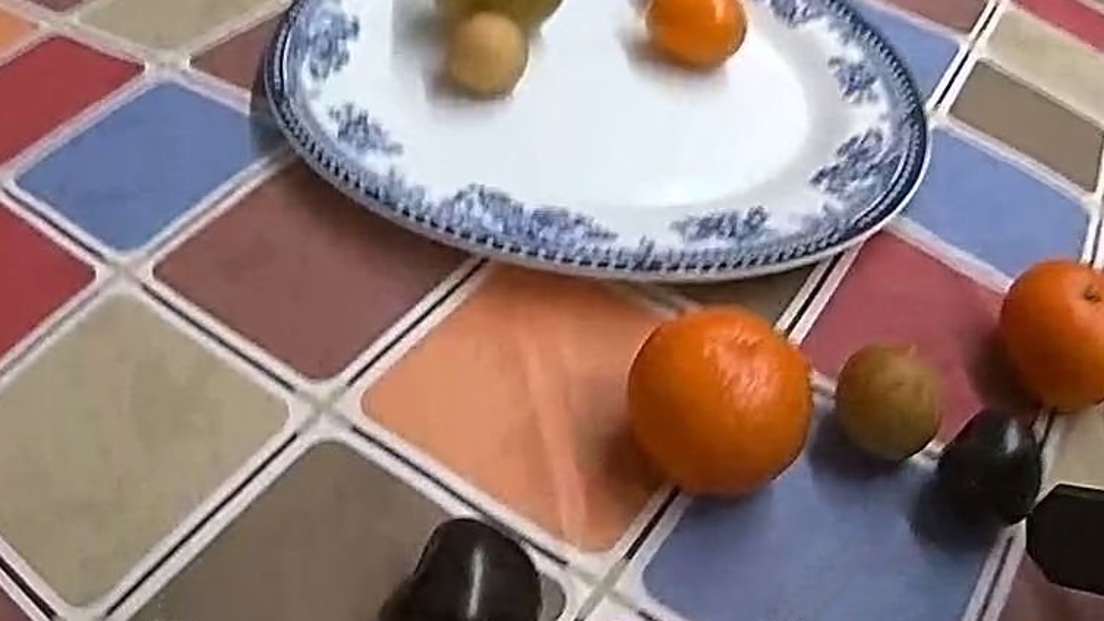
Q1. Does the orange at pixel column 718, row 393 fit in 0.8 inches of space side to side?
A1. No.

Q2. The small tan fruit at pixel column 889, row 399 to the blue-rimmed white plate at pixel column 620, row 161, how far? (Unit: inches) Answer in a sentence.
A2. As the crow flies, the small tan fruit at pixel column 889, row 399 to the blue-rimmed white plate at pixel column 620, row 161 is 4.4 inches.

